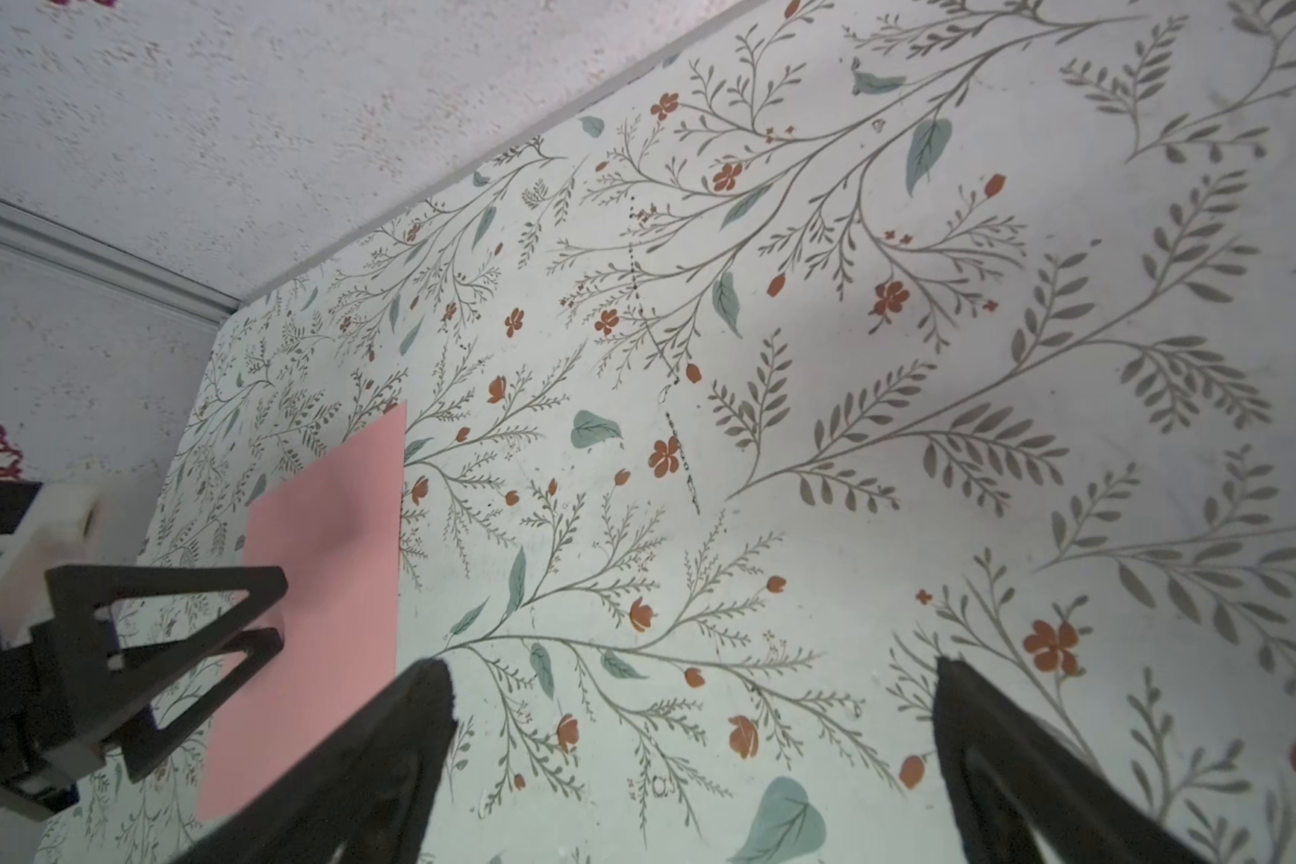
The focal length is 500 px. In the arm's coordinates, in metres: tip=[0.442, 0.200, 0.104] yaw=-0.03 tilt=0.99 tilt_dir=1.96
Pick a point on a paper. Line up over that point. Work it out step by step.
Paper: at (322, 529)
Going straight down, the gripper lands at: (828, 666)
Gap right in the image ≈ -0.335 m
Gap up in the image ≈ 0.071 m
Image right, in the arm's axes = (cos(yaw), sin(yaw)) = (cos(-0.03), sin(-0.03)) = (1.000, -0.030)
Image up, in the arm's axes = (-sin(yaw), cos(yaw)) = (0.030, 1.000)
Move = gap right × image right + gap up × image up = -0.335 × (1.000, -0.030) + 0.071 × (0.030, 1.000) = (-0.333, 0.081) m
Goal = tip + move = (0.442, 0.200) + (-0.333, 0.081) = (0.109, 0.281) m
Distance to move = √((-0.333)² + 0.081²) = 0.343 m
Lined up before the move (within 0.02 m)? 0.343 ≥ 0.02, so no
